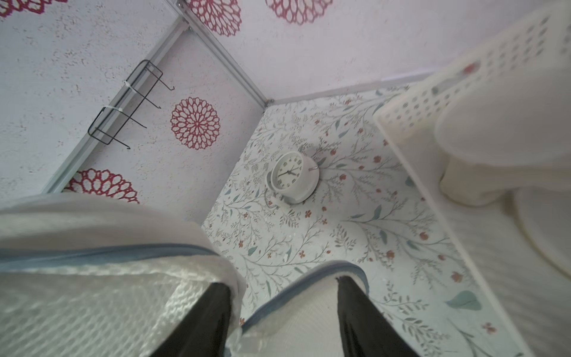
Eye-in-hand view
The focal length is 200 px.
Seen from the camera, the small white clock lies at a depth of 46.3 centimeters.
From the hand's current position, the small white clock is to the right.
